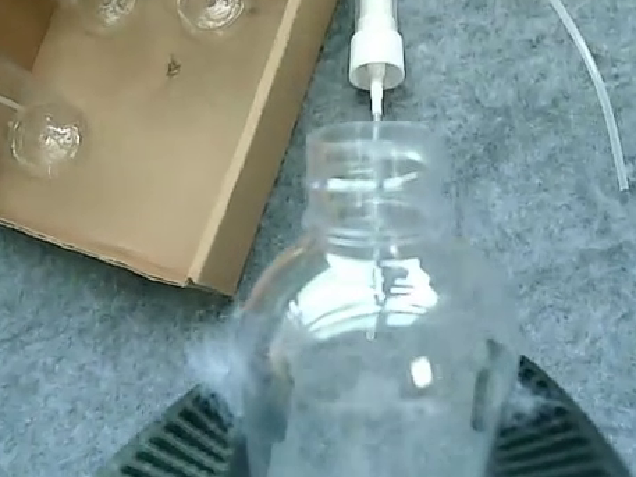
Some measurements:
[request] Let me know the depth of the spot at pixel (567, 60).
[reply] ~25.7 centimetres
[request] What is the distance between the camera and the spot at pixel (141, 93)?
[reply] ~30.1 centimetres
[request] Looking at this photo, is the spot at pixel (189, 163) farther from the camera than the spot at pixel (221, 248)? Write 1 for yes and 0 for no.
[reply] 1
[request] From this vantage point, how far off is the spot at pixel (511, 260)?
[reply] ~24.5 centimetres
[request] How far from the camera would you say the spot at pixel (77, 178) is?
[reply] ~30.0 centimetres
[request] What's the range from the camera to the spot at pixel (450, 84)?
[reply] ~26.7 centimetres
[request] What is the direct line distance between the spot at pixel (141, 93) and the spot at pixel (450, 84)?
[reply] ~14.3 centimetres
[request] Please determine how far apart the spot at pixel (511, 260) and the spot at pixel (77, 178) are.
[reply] ~20.1 centimetres
